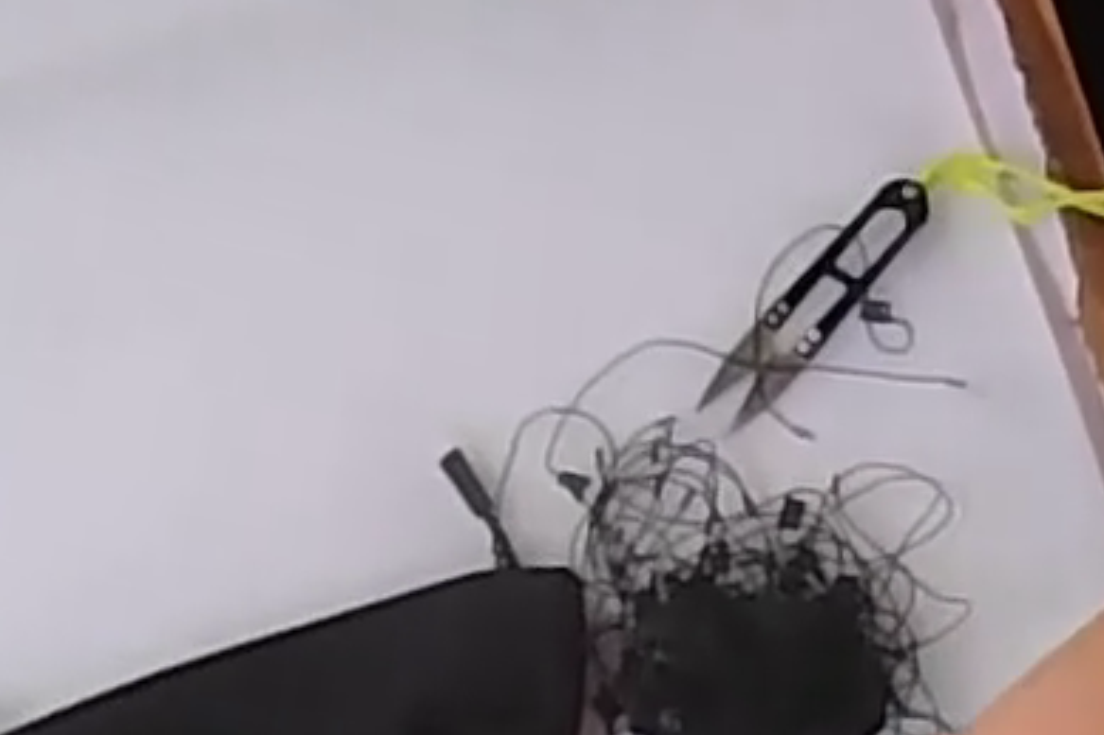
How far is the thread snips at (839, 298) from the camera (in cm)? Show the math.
Edges: (925, 180), (706, 408)
Physical size ≈ 10.6 cm
Size in pixels = √((925 − 706)² + (408 − 180)²) = 316 px
Focal length ≈ 1830 px
Distance from the camera = focal length × physical size ÷ size in pixels = 1830 × 10.6 ÷ 316 = 61.4 cm
